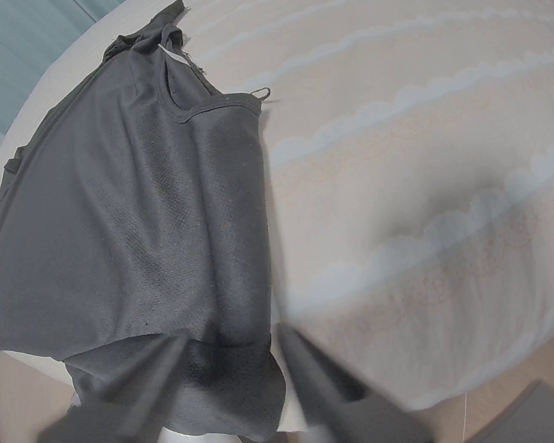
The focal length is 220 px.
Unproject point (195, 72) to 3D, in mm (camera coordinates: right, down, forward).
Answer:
(-67, -134, 162)

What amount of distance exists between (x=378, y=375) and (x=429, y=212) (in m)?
0.077

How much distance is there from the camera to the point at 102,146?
0.166 metres

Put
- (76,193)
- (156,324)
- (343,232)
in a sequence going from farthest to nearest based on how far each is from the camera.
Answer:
(76,193), (343,232), (156,324)

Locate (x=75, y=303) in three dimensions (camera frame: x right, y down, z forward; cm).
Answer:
(-14.1, 6.2, 11.0)

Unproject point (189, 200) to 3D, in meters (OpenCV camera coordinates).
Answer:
(-0.051, -0.012, 0.122)

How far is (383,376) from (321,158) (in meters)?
0.109

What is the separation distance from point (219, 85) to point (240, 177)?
0.334 feet

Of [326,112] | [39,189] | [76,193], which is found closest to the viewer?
[326,112]

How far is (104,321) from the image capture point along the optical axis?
0.108 m

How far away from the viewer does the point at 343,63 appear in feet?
0.446

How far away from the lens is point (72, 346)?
8.5cm

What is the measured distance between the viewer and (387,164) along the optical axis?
0.110m

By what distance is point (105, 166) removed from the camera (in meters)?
0.155

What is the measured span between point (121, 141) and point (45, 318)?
0.160 meters

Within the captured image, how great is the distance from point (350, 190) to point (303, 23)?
0.567 feet

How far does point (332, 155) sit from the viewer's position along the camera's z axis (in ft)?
0.385

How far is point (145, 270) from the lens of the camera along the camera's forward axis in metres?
0.113

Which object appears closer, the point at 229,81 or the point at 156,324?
the point at 156,324

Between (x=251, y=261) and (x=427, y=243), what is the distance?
8.2cm

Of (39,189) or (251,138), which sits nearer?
(251,138)

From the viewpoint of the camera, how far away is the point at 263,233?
4.25 inches

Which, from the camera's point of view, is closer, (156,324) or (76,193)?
(156,324)
